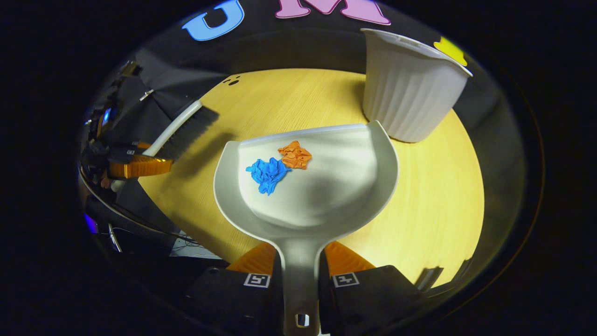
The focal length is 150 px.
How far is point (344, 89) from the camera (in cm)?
36.5
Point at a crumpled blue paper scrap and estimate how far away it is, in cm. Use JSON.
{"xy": [268, 173], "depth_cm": 18.3}
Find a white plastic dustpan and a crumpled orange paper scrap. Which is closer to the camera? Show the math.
White plastic dustpan: at (327, 195), depth: about 15.6 cm
Crumpled orange paper scrap: at (295, 156), depth: about 18.4 cm
Depths: 15.6 < 18.4
Answer: white plastic dustpan
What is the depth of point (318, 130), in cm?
18.5
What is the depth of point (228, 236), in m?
0.211
